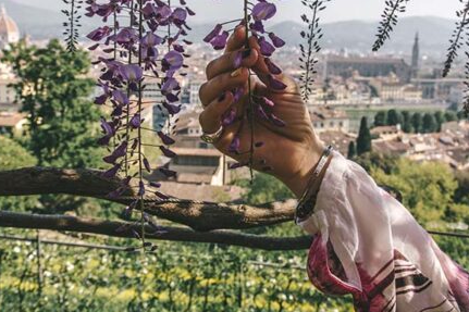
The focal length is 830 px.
the beaded bracelet seen at (309, 186) size along longest axis: 2.5 inches
depth at the beaded bracelet seen at (309, 186): 25.5 inches
